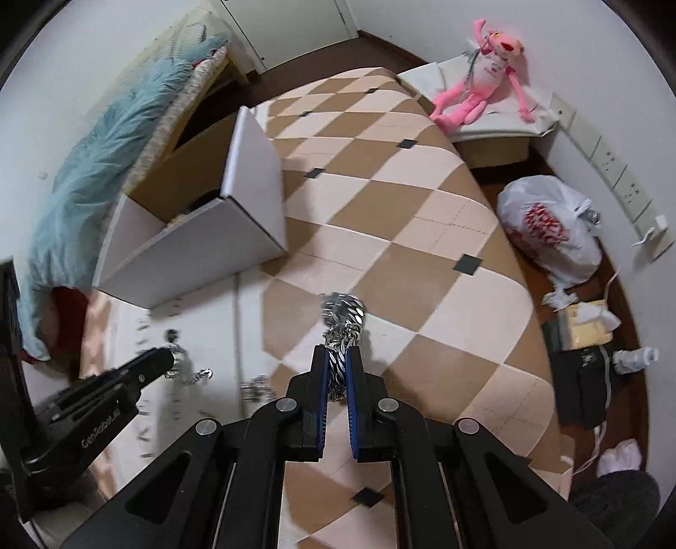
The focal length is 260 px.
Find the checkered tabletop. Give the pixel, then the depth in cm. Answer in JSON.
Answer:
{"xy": [402, 237], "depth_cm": 16.0}

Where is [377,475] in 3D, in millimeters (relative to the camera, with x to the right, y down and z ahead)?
(22, 102, 114)

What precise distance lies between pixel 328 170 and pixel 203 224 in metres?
0.116

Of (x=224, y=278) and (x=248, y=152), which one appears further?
(x=224, y=278)

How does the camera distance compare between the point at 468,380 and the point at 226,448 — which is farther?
the point at 468,380

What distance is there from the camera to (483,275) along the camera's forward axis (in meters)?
0.134

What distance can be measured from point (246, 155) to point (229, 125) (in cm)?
7.1

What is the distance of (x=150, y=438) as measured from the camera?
167 mm

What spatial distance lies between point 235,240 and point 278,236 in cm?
3.1

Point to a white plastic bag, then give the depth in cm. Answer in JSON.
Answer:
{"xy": [545, 232], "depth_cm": 37.4}

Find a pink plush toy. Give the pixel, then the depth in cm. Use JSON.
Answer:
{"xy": [486, 89], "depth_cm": 46.1}

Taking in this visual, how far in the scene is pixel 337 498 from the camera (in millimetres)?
114

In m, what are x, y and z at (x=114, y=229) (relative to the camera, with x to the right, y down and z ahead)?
(-0.229, -0.060, 0.192)

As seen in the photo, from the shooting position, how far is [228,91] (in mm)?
1670

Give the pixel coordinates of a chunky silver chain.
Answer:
(343,315)

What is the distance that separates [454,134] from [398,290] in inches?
21.60

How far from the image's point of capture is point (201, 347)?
0.597 ft

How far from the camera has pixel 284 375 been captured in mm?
152

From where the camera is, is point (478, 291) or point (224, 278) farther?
point (224, 278)

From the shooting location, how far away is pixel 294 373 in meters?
0.151

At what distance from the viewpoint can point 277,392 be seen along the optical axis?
5.89 inches
